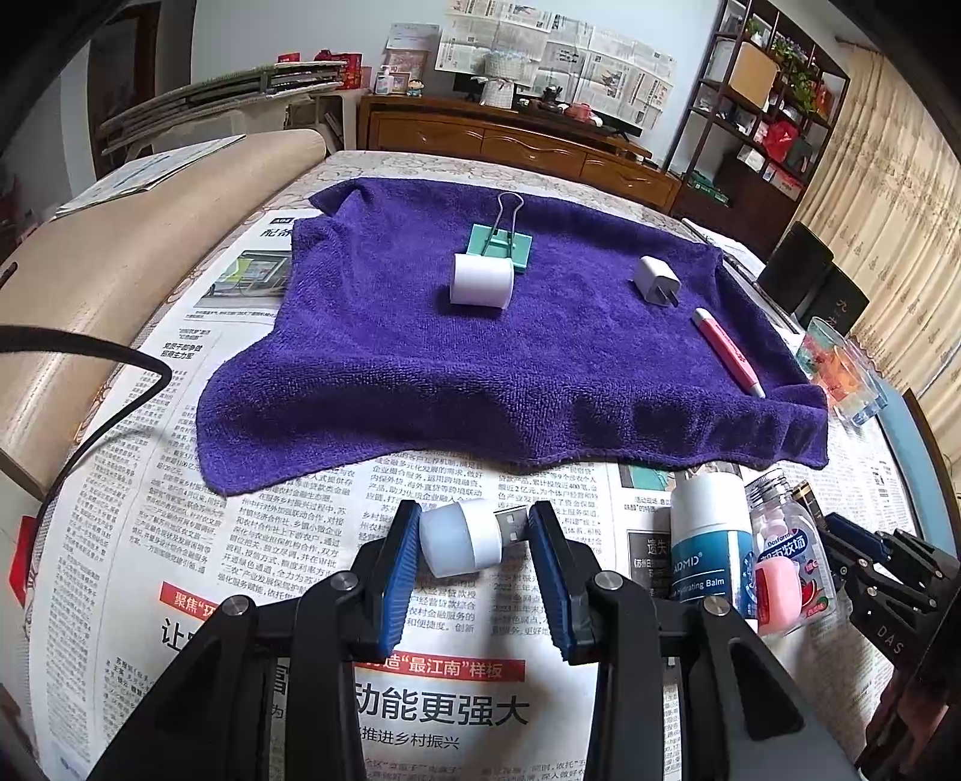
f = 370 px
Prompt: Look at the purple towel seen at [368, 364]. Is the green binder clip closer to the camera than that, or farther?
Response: farther

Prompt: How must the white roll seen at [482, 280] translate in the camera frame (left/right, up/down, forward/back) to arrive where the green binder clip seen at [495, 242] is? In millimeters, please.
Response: 10 mm right, 46 mm up and 45 mm forward

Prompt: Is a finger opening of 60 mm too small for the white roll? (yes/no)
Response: no

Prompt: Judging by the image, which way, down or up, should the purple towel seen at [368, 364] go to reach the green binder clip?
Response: up

